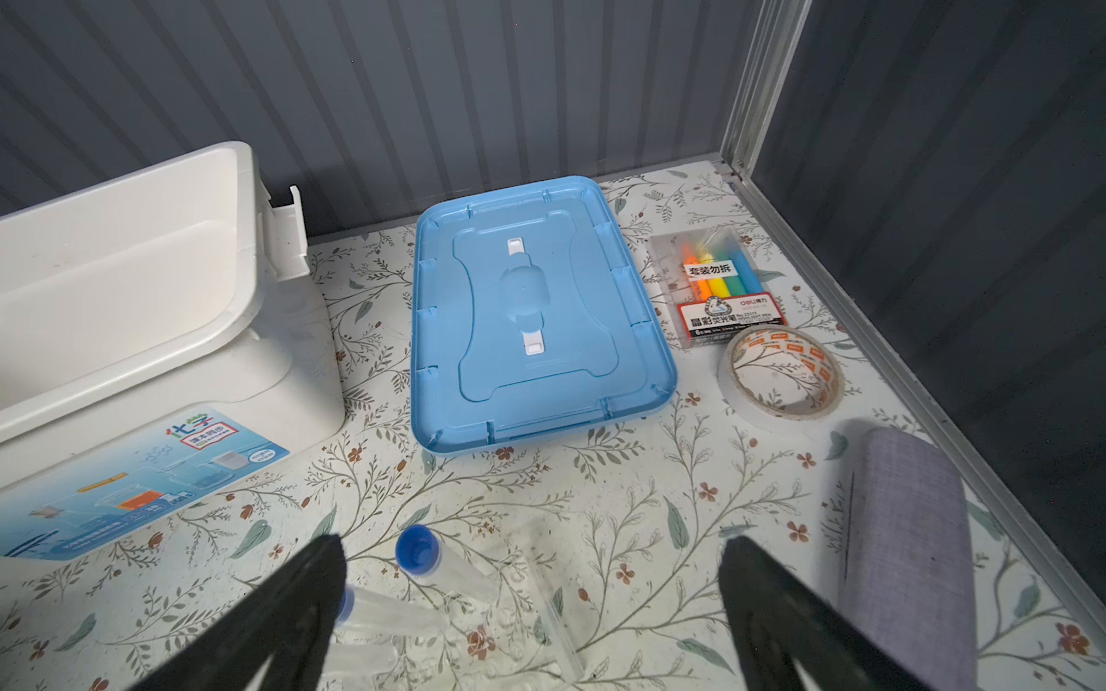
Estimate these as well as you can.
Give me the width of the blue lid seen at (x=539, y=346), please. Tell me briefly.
Probably around 25.2 centimetres.
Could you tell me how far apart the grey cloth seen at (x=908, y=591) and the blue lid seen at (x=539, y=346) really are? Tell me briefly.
The distance is about 29.7 centimetres.
